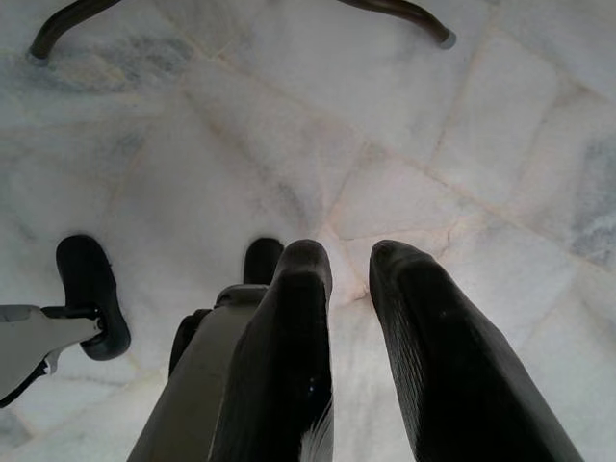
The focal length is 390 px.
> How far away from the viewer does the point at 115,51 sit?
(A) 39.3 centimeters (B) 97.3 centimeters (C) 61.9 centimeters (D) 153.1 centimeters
C
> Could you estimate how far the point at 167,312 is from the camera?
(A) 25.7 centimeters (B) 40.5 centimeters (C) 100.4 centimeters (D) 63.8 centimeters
D
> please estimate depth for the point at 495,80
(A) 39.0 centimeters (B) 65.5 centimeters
B
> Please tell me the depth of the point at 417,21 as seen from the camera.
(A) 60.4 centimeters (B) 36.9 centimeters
A
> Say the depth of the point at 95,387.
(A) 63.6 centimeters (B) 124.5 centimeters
A
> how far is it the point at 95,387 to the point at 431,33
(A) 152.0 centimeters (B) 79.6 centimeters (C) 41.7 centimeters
B
